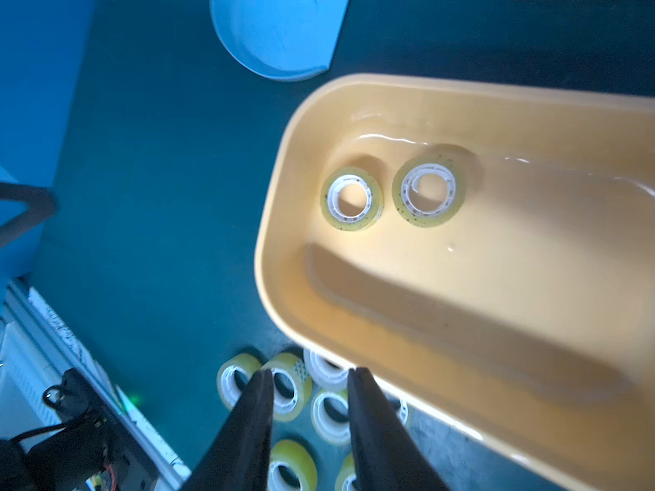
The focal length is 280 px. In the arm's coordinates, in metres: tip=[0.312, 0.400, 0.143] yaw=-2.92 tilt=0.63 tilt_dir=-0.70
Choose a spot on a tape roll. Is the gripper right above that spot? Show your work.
Tape roll: pixel (349, 176)
Spot straight below the gripper: (370, 316)
Offset right in the image: about -0.012 m
Offset up in the image: about 0.096 m
Image right, in the arm's axes = (cos(yaw), sin(yaw)) = (cos(-2.92), sin(-2.92)) = (-0.976, -0.220)
Image up, in the arm's axes = (-sin(yaw), cos(yaw)) = (0.220, -0.976)
Move = offset right * image right + offset up * image up = -0.012 * (-0.976, -0.220) + 0.096 * (0.220, -0.976) = (0.033, -0.091) m
Goal = tip + move = (0.312, 0.400) + (0.033, -0.091) = (0.345, 0.309) m
Distance to move = sqrt(0.033^2 + (-0.091)^2) = 0.097 m
Lined up (within 0.02 m)? 0.097 >= 0.02, so no
